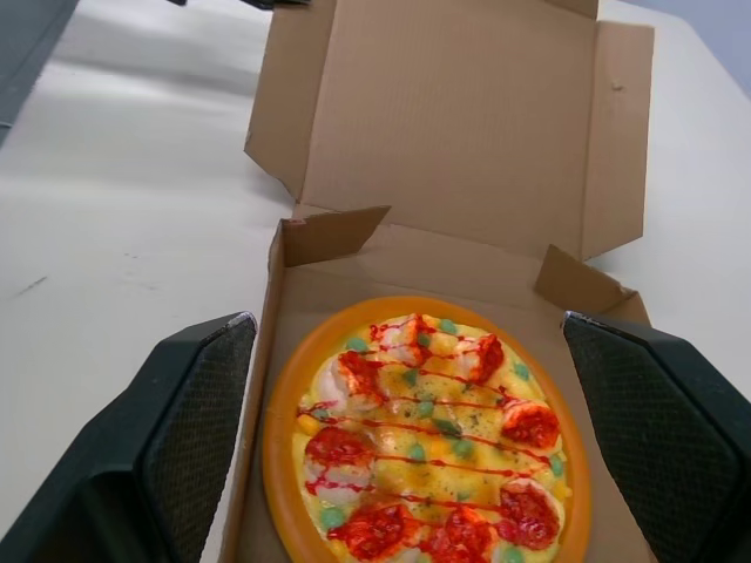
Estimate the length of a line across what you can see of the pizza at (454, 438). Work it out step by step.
Actual size ~ 13.6 cm
Edges: (292, 438), (561, 438)
Size in pixels = 561 - 292 = 269 px
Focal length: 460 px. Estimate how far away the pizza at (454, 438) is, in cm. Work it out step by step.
Depth = focal length * actual size / size in pixels = 460 * 13.6 / 269 = 23.3 cm
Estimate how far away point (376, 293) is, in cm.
28.0
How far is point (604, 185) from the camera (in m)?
0.328
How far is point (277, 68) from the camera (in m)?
0.291
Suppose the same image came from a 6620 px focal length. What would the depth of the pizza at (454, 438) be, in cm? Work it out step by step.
Depth = focal length * actual size / size in pixels = 6620 * 13.6 / 269 = 334.7 cm
